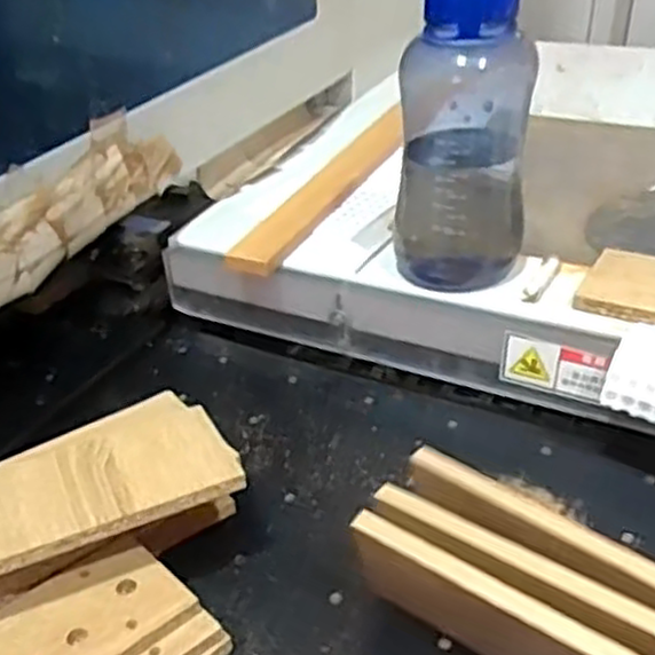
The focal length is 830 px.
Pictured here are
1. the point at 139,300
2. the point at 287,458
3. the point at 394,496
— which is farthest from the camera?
the point at 139,300

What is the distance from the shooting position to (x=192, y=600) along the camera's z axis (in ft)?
1.764

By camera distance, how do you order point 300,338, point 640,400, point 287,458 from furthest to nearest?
point 300,338 > point 287,458 > point 640,400

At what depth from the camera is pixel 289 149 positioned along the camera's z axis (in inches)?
39.10

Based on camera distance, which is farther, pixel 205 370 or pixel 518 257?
pixel 205 370

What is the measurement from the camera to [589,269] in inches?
28.35

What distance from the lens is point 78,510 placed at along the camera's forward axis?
1.733 ft

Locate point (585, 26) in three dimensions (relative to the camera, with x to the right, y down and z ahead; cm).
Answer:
(57.8, -67.1, 203.2)

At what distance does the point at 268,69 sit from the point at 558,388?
481 millimetres

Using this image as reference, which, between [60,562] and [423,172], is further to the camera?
[423,172]

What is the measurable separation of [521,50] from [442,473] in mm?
322

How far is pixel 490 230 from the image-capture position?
2.348 ft

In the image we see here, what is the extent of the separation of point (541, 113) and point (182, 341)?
0.498 m

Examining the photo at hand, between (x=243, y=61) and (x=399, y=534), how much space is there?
575 millimetres

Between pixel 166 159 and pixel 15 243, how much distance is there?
197 mm

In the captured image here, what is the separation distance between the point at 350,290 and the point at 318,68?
15.26 inches

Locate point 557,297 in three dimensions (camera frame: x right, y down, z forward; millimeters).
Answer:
(184, -22, 696)

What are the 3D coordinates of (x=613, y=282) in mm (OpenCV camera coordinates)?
(229, -34, 699)

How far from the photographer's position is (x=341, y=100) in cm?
110.6

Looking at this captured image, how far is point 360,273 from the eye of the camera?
75.3 centimetres

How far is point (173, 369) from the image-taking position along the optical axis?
838 millimetres

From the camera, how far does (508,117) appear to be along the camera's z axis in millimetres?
670

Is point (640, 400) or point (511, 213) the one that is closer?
point (640, 400)
